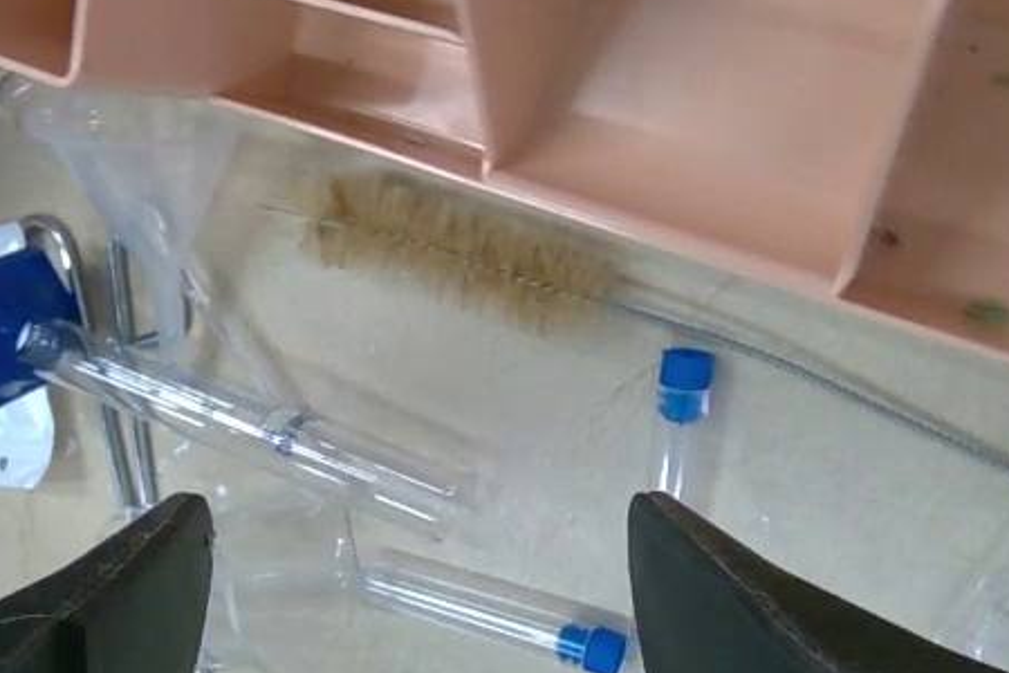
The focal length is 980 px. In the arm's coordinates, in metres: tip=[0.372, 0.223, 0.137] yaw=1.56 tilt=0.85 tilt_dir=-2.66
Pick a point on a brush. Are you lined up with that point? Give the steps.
Brush: pixel (512, 270)
Where the gripper would land if lowered straight down: (644, 396)
Gap right in the image ~ -0.037 m
Gap up in the image ~ 0.033 m
Image right, in the arm's axes = (cos(yaw), sin(yaw)) = (cos(1.56), sin(1.56)) = (0.011, 1.000)
Image up, in the arm's axes = (-sin(yaw), cos(yaw)) = (-1.000, 0.011)
Move = gap right * image right + gap up * image up = -0.037 * (0.011, 1.000) + 0.033 * (-1.000, 0.011) = (-0.033, -0.037) m
Target = tip + move = (0.372, 0.223) + (-0.033, -0.037) = (0.339, 0.186) m
Distance to move = sqrt((-0.033)**2 + (-0.037)**2) = 0.050 m
Lined up (within 0.02 m)? 0.050 >= 0.02, so no
